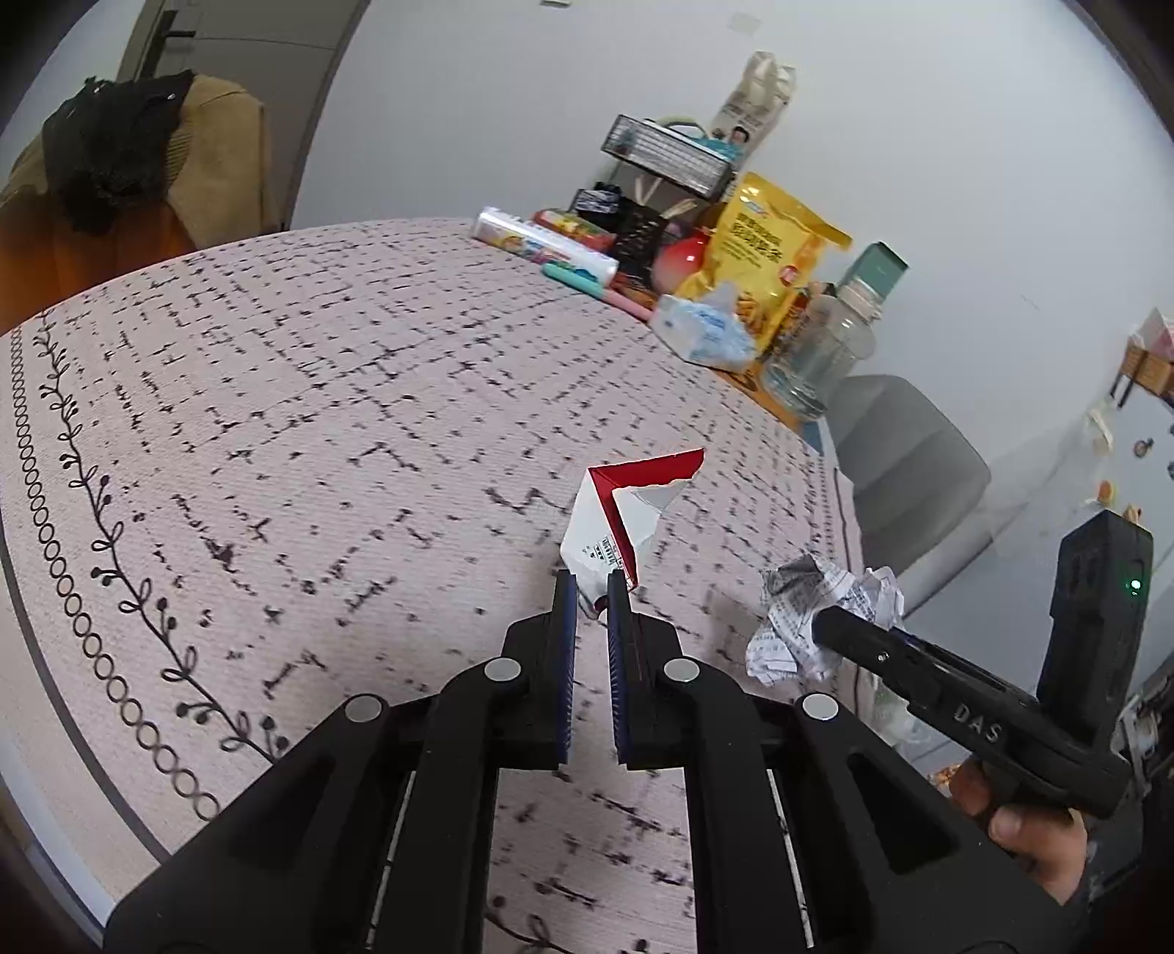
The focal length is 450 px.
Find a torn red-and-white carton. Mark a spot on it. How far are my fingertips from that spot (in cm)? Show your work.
Where the fingertips would meet: pixel (585, 588), depth: about 13.1 cm
Torn red-and-white carton: pixel (621, 501), depth: about 15.6 cm
Forward = object depth - fingertip depth = 15.6 - 13.1 = 2.5 cm
Right of the fingertips: about 1.2 cm
Down from the fingertips: about -2.4 cm
Distance = sqrt(forward^2 + right^2 + down^2) = sqrt(2.5^2 + 1.2^2 + (-2.4)^2) = 3.7 cm
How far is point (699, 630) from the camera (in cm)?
23.9
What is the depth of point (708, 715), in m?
0.062
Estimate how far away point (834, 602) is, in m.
0.178
